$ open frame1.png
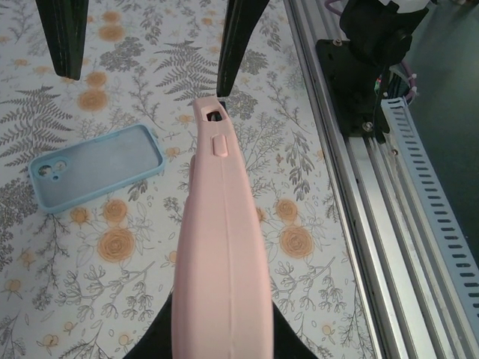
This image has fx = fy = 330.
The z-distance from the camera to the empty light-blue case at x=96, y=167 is 15 in.
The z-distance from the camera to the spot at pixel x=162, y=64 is 19 in.
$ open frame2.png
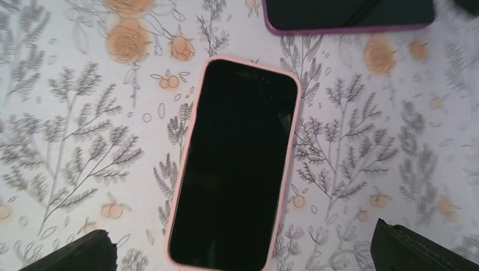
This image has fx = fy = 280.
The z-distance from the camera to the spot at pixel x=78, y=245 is 3 in.
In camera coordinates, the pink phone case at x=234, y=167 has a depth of 8 in.
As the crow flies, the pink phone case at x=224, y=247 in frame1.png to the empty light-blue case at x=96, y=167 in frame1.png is 14 in.
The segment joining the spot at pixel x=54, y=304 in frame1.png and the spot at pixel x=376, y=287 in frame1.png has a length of 13 in.
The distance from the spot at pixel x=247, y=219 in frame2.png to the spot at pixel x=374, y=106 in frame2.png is 5 in.
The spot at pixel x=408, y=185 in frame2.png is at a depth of 9 in.
